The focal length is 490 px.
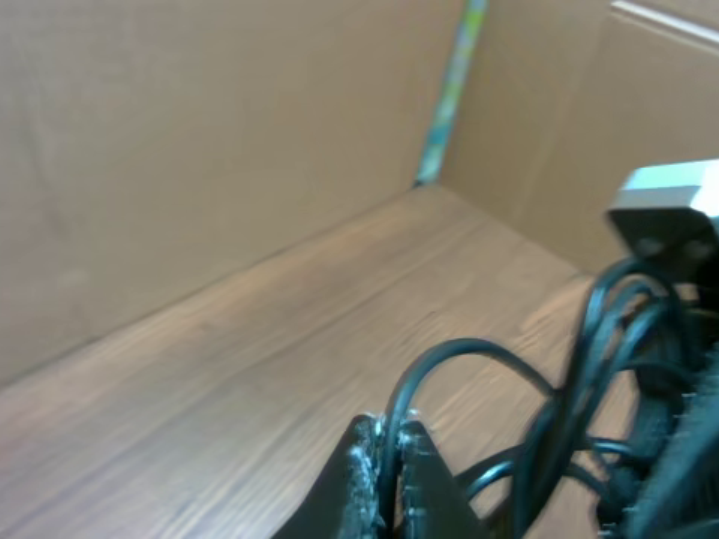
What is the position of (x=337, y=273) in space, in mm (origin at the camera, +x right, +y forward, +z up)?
(-34, 819, -6)

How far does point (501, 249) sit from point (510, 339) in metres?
0.24

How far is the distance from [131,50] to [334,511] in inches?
21.28

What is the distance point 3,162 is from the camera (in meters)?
0.47

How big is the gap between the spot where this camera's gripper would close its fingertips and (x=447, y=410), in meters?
0.58

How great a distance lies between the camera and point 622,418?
67.1cm

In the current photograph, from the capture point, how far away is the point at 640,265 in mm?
178

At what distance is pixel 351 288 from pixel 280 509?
0.36 meters

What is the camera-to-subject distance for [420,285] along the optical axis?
0.83 metres

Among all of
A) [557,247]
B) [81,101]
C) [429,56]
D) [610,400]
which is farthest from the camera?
[557,247]

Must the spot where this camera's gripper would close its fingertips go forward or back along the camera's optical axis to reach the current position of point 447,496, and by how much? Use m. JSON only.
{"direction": "back", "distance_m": 0.032}

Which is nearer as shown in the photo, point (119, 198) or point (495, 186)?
point (119, 198)

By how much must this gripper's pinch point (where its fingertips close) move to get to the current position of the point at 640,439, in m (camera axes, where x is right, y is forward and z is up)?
(0.091, 0.066, -0.025)

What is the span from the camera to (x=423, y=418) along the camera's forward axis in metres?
0.63

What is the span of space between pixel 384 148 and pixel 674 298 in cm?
76.3

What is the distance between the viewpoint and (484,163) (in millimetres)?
988

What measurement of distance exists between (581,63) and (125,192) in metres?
0.71

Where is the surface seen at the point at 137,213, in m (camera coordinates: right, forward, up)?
(-0.263, 0.598, 0.067)

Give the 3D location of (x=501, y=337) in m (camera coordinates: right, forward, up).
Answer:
(0.226, 0.760, -0.108)

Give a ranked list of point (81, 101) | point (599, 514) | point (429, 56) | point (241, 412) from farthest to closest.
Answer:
point (429, 56) > point (241, 412) > point (81, 101) > point (599, 514)

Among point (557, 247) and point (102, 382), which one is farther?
point (557, 247)

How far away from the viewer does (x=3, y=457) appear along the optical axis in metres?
0.53

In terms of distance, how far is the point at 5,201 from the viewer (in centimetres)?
48.7

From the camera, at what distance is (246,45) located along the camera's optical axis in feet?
1.88

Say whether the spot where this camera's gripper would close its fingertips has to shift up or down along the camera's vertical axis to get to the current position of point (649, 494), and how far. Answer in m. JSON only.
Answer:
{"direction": "down", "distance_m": 0.036}

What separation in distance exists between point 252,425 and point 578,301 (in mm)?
601

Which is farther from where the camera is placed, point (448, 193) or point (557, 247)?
point (448, 193)
